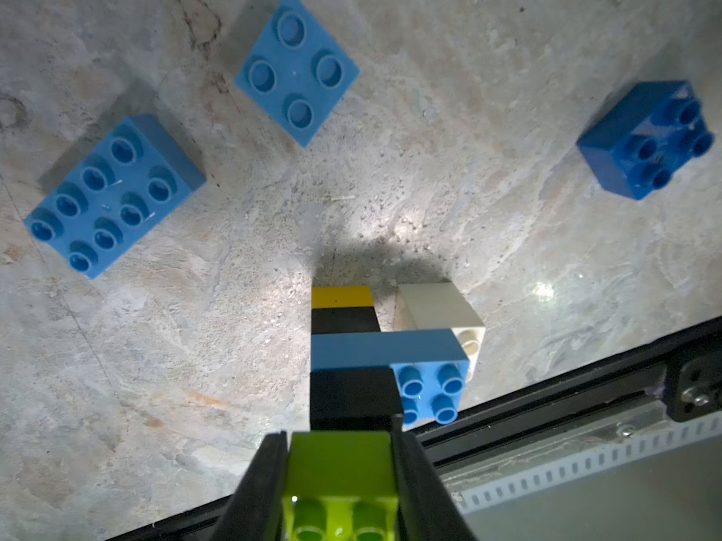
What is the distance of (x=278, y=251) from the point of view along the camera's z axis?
0.499 feet

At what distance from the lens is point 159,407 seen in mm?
188

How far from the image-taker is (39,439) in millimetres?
187

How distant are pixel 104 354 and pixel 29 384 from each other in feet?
0.182

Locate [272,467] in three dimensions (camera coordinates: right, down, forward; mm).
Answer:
(-22, 46, 74)

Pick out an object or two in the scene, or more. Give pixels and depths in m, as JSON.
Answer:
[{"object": "green brick", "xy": [341, 468], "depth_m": 0.072}]

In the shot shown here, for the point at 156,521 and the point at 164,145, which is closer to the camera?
the point at 164,145

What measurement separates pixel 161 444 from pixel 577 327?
0.290 meters

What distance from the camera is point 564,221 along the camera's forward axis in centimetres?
16.7

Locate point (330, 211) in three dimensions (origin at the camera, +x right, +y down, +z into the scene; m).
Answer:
(-0.015, -0.027, 0.147)

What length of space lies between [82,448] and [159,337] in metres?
0.118

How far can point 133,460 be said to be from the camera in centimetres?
20.7

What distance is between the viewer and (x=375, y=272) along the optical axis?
165mm

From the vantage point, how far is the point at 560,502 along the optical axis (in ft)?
0.978

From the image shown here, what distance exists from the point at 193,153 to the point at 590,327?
0.802 ft

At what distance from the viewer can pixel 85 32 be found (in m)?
0.104

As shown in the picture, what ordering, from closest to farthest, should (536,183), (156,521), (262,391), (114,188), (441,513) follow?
(441,513), (114,188), (536,183), (262,391), (156,521)

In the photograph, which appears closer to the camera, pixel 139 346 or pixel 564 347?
pixel 139 346
